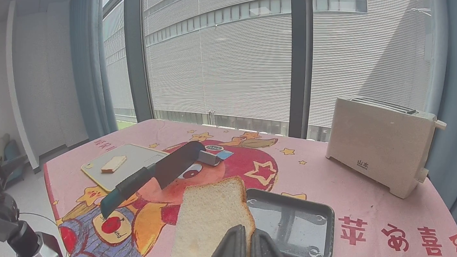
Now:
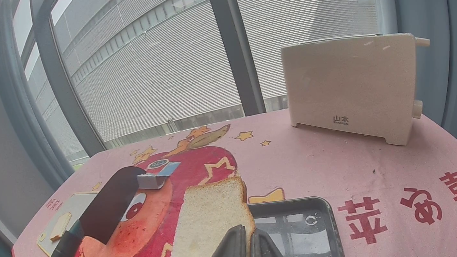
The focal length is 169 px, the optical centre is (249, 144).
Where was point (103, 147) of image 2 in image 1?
[152, 114]
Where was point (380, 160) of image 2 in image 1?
[380, 201]
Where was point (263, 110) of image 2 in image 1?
[305, 134]
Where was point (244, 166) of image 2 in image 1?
[282, 172]
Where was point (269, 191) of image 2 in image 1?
[296, 193]
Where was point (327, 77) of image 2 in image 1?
[363, 130]
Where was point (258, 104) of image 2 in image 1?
[302, 127]
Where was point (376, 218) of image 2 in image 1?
[361, 232]
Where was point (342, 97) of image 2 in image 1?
[368, 148]
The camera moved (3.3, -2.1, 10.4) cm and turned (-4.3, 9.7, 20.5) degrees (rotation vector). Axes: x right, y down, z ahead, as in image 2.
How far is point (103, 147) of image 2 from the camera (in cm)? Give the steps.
Match in image 1: (152, 114)
Lens distortion: too large to triangulate
Depth by eye ≈ 122.3 cm
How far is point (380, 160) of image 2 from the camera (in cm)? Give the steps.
Match in image 1: (380, 201)
Lens distortion: too large to triangulate
Depth by eye ≈ 20.0 cm
